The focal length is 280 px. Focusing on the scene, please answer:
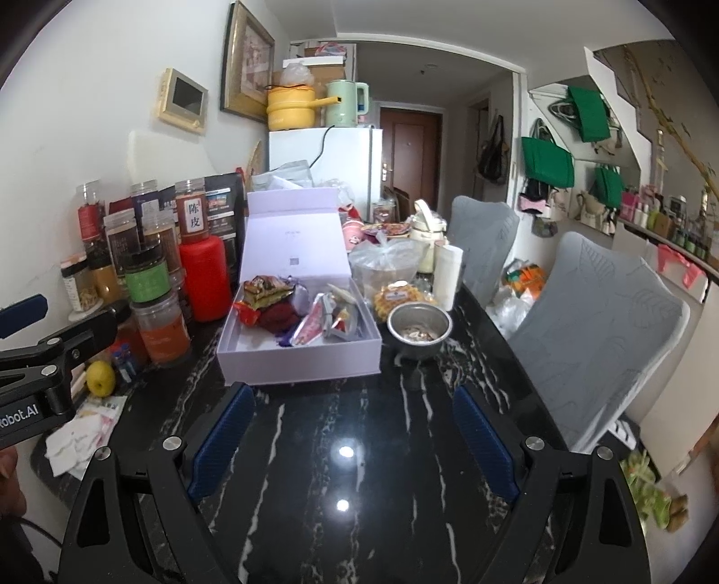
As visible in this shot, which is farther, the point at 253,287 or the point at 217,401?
the point at 253,287

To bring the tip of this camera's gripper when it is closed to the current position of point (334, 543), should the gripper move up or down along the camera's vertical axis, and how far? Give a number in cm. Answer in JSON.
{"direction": "down", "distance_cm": 17.2}

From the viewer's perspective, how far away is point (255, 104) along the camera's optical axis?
2.877ft

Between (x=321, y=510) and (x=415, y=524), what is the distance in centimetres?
9.0

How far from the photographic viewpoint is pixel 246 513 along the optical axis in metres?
0.19

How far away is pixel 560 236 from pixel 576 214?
0.896 feet

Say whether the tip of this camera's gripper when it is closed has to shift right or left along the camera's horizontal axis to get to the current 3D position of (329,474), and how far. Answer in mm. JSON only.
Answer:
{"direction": "left", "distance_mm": 26}

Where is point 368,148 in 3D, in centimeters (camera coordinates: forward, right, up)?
(107.2, 6.6, 69.4)

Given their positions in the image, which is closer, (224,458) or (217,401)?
(224,458)

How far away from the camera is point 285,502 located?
212mm

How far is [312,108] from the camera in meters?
0.98

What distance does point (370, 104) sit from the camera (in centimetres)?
309.8

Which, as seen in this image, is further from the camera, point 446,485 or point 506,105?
point 506,105

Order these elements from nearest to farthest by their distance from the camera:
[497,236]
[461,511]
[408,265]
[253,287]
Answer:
[461,511], [253,287], [408,265], [497,236]

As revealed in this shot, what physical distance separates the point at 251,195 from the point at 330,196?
0.19 m

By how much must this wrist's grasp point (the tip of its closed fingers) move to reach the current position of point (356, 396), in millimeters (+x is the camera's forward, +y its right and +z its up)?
(218, 3, -80)

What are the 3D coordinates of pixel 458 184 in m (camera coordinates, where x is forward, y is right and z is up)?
(3.098, 1.327, 1.557)

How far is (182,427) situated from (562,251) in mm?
867

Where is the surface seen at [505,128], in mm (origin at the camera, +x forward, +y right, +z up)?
(1649, 1233, 1450)

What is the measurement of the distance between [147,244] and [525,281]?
220.6 centimetres

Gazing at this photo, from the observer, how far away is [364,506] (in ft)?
0.70

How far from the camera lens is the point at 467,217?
946 millimetres

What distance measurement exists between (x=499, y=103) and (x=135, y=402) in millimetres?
2795

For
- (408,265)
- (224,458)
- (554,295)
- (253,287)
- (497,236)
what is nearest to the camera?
(224,458)

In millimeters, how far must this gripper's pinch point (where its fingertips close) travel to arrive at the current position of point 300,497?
181

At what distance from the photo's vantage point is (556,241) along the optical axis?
1.80 metres

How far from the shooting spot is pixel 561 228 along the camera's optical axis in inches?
69.15
